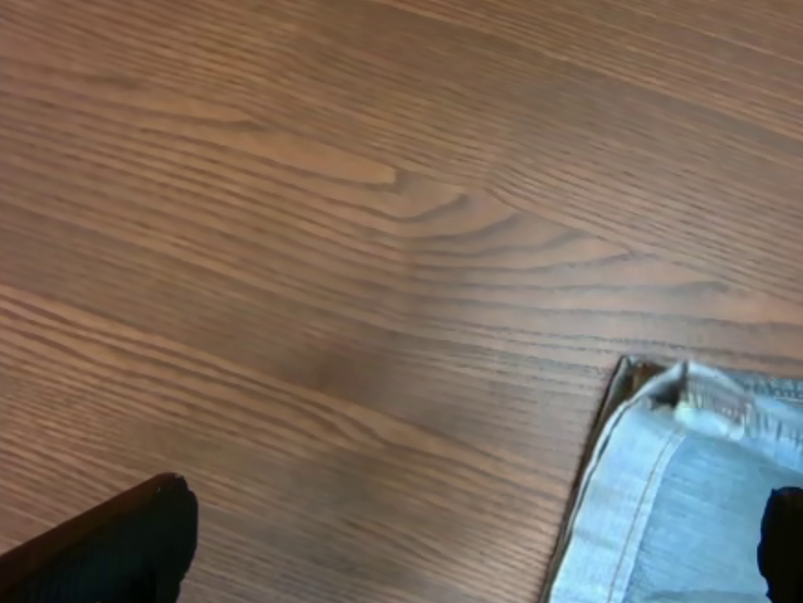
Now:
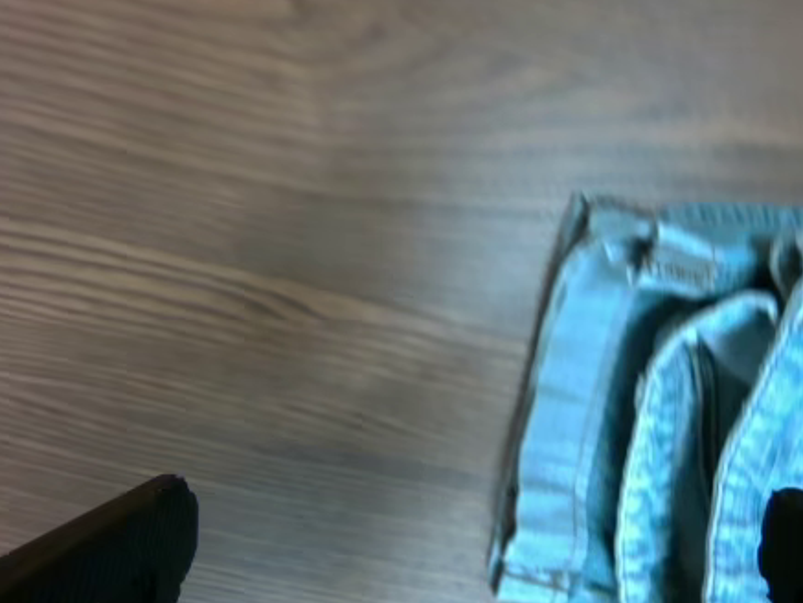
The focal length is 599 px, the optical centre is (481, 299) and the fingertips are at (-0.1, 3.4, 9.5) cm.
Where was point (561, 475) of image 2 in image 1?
out of view
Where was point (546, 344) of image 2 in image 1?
[586, 489]
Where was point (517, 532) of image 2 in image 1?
out of view
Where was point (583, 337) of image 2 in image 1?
[622, 485]
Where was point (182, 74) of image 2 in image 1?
[298, 223]
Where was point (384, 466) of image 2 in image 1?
[425, 589]
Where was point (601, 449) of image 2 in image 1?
[629, 597]
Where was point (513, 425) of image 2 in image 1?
[549, 563]
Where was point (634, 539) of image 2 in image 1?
out of view
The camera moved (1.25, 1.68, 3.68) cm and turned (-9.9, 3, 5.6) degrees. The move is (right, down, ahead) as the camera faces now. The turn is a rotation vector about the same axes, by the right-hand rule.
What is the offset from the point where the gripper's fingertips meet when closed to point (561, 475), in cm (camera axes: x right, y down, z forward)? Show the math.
Same point in image 1: out of view, so can't triangulate
Depth ≈ 27.9 cm
Right of the camera = (x - centre x) * depth / focal length = (561 - 481) * 27.9 / 599 = 3.7 cm
Down from the camera = (y - centre y) * depth / focal length = (475 - 299) * 27.9 / 599 = 8.2 cm
From the fingertips = (right, down, depth) - fingertips = (3.7, 8.2, 27.9) - (-0.1, 3.4, 9.5) = (3.8, 4.8, 18.4) cm
Would the fingertips close on that exact spot? no
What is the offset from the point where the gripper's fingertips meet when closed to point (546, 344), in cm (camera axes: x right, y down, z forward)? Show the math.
Same point in image 1: (586, 489)
Lens distortion: small
With the camera's turn undone = (586, 489) rotated by (9.9, -3, -5.6) degrees = (563, 370)
Parallax in y = 370 - 344 = 26 px
Pixels from centre = 370 - 299 = 71 px
Depth = (focal length * move down - pixels from centre * move ahead) / parallax = (599 * 1.68 - 71 * 3.68) / 26 = (1006.32 - 261.28) / 26 = 745.04 / 26 = 28.7 cm
Right of the camera = (x - centre x) * depth / focal length = (546 - 481) * 28.7 / 599 = 3.1 cm
Down from the camera = (y - centre y) * depth / focal length = (344 - 299) * 28.7 / 599 = 2.2 cm
From the fingertips = (right, down, depth) - fingertips = (3.1, 2.2, 28.7) - (-0.1, 3.4, 9.5) = (3.2, -1.2, 19.2) cm
Would the fingertips close on that exact spot? no
